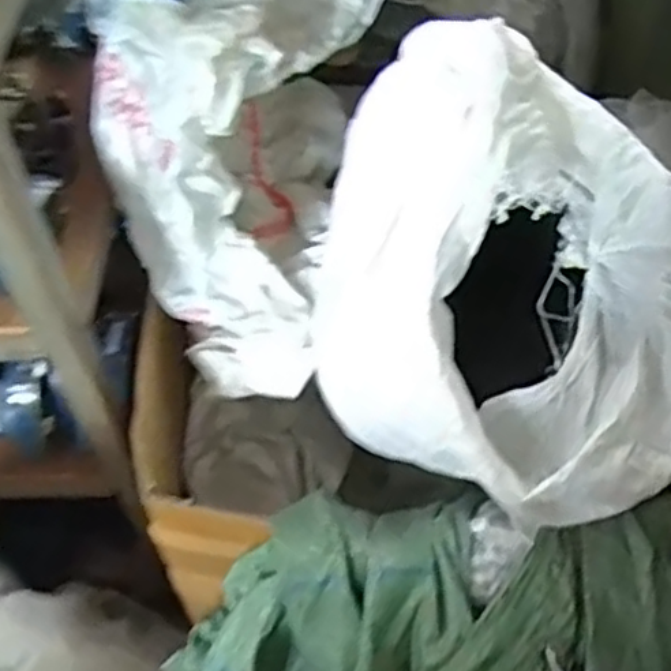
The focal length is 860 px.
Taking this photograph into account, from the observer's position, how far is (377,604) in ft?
2.602

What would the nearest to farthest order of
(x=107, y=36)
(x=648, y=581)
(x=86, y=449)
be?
(x=648, y=581), (x=107, y=36), (x=86, y=449)

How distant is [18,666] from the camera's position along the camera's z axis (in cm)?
79.7

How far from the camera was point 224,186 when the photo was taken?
86.2 centimetres

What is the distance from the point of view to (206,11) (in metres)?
0.819

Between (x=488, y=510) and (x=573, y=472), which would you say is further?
(x=488, y=510)

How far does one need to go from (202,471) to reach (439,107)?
0.605 metres

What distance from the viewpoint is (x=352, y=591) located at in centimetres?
79.7

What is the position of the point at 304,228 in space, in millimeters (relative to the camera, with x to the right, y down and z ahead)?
(-37, -128, 1029)

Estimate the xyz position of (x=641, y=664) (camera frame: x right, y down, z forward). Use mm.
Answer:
(255, 274, 735)

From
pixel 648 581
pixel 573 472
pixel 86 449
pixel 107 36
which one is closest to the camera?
pixel 573 472

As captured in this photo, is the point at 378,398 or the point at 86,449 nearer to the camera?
the point at 378,398

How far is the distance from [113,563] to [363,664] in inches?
21.52

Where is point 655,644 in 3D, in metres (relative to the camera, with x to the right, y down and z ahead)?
(0.266, 0.257, 0.734)

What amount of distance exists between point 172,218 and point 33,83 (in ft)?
1.032

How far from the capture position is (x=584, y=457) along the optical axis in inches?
25.65

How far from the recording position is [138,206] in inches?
36.41

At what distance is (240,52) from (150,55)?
0.284 feet

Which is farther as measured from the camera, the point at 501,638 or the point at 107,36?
the point at 107,36

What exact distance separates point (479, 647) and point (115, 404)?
50.3 centimetres

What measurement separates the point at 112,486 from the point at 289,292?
1.100 ft

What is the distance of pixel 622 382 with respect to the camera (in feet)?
2.208

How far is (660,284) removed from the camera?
0.648 meters
